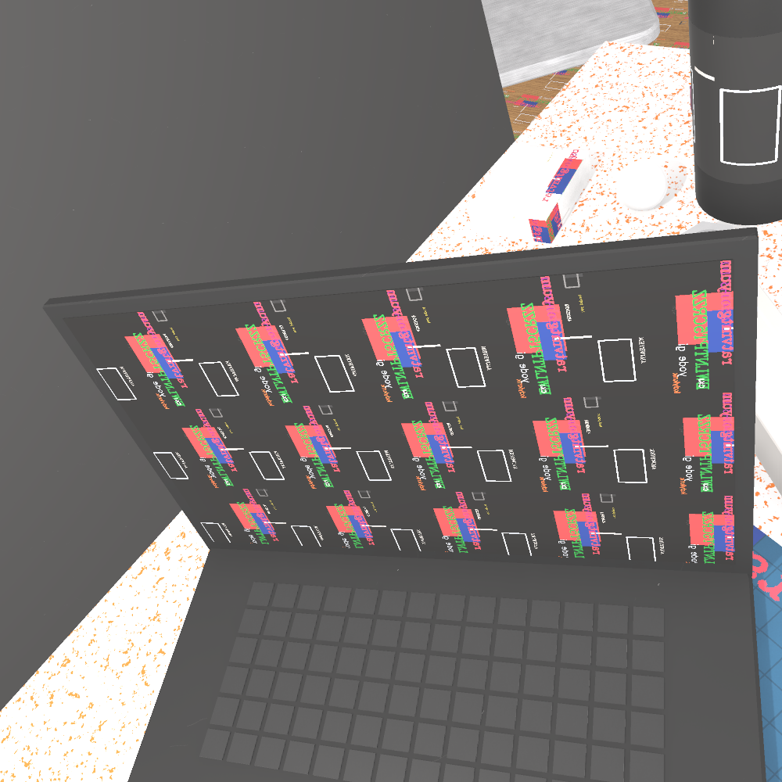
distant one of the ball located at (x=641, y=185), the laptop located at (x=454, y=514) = ball
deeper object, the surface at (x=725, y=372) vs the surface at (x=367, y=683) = surface at (x=367, y=683)
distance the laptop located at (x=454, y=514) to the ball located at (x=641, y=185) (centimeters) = 32.2
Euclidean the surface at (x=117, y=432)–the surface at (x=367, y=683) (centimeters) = 39.0
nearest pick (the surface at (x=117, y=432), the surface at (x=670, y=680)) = surface at (x=670, y=680)
